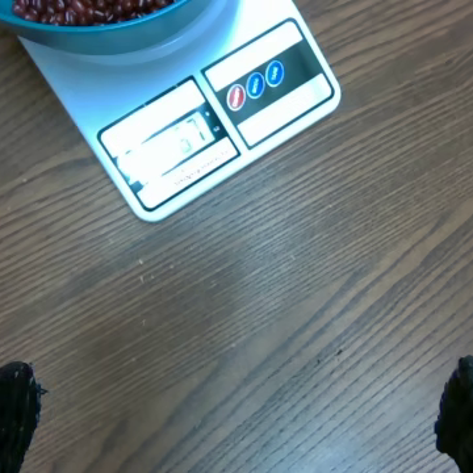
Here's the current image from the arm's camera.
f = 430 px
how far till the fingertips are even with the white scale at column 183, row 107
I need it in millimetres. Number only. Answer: 195
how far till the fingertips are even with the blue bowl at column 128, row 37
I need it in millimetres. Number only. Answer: 154
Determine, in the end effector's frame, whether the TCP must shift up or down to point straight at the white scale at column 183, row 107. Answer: up
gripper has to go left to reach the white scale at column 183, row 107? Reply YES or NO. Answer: YES
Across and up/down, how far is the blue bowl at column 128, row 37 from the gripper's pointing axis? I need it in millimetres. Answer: left: 56; up: 69
